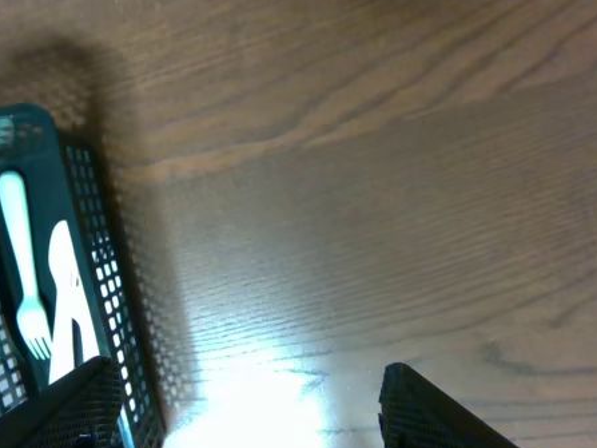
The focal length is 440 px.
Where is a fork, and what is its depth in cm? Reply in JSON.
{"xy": [32, 325], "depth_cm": 35.3}
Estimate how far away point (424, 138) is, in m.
0.319
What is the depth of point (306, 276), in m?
0.341
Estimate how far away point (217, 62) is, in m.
0.329
